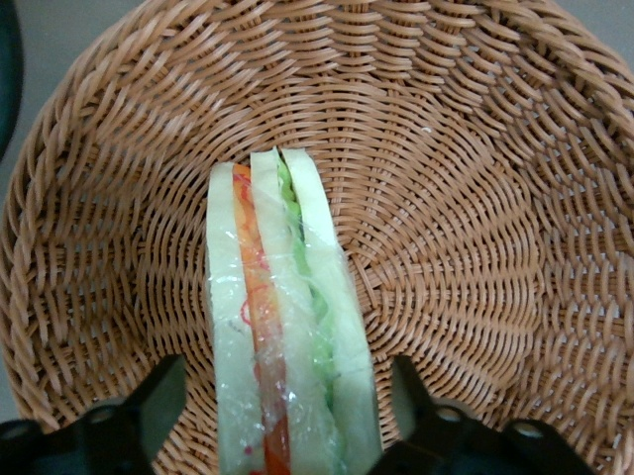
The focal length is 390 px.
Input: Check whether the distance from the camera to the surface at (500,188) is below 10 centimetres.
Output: No.
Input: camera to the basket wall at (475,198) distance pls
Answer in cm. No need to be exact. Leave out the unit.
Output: 19
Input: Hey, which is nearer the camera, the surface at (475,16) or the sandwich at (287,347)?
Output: sandwich at (287,347)
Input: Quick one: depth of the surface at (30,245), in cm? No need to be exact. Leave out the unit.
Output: 16
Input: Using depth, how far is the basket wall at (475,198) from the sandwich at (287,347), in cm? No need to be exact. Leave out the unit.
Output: 13
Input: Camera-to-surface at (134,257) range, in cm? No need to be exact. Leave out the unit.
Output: 20
